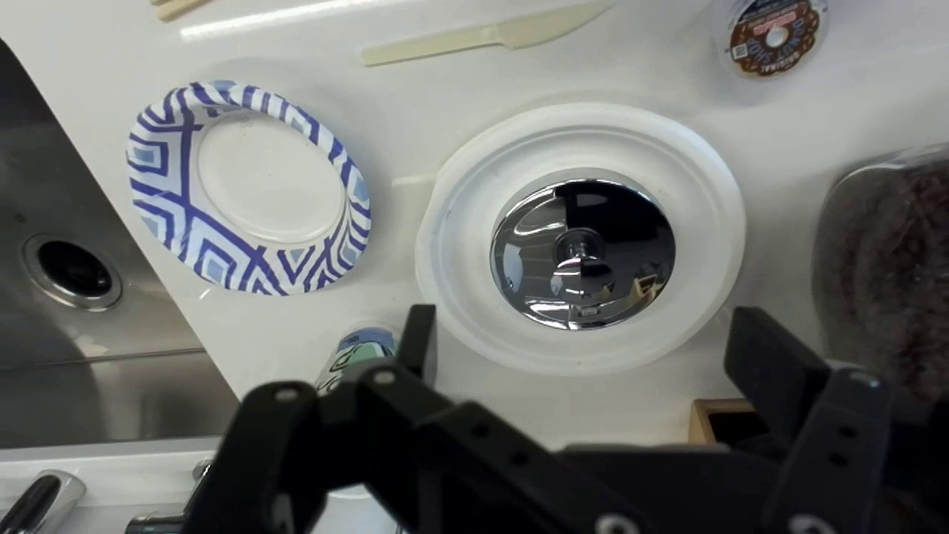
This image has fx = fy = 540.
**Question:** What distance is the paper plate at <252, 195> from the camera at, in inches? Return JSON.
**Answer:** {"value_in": 14.9}

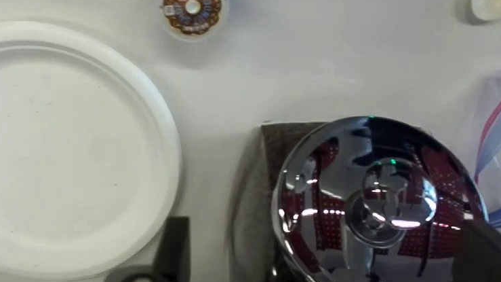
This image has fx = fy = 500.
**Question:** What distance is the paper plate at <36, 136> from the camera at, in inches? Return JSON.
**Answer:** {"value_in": 16.2}

